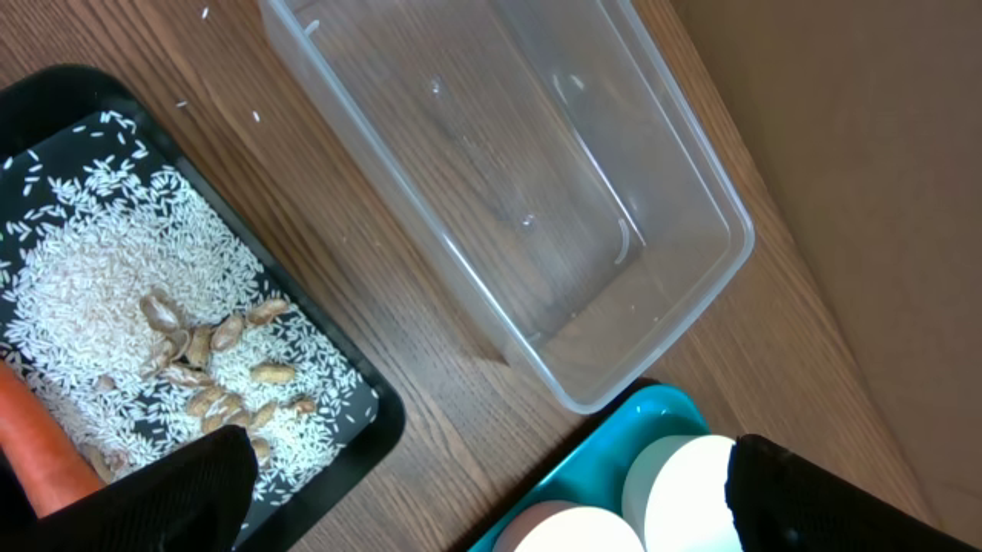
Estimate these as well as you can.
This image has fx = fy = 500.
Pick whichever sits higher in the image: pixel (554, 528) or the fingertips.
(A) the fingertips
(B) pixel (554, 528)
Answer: (A)
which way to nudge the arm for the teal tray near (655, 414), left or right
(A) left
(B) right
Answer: (B)
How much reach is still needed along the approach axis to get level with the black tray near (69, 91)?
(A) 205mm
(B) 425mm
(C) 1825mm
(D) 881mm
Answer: (A)
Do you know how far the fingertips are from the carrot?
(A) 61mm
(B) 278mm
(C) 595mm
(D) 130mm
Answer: (B)
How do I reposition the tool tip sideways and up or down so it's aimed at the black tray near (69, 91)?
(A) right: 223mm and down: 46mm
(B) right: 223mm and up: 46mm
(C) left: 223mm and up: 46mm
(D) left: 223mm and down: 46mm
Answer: (C)
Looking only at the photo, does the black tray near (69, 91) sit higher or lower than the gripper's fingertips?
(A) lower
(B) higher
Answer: (B)
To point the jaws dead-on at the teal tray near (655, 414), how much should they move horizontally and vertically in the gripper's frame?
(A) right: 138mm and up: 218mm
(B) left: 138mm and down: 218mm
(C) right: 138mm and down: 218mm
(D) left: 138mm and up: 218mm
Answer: (C)
